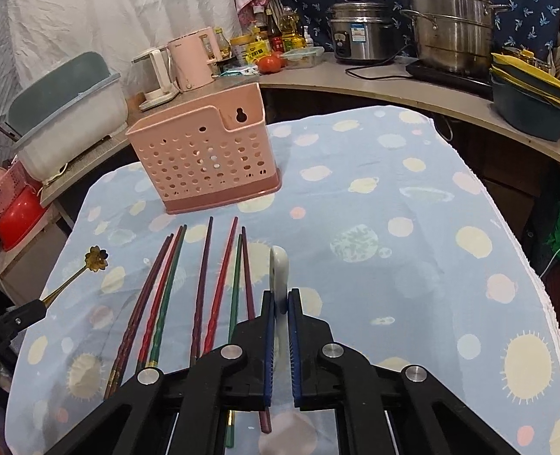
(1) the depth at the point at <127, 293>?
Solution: 29.7 centimetres
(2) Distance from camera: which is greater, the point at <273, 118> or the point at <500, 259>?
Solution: The point at <273, 118>
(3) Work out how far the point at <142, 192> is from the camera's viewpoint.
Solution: 45.6 centimetres
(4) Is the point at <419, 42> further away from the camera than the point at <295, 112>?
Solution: No
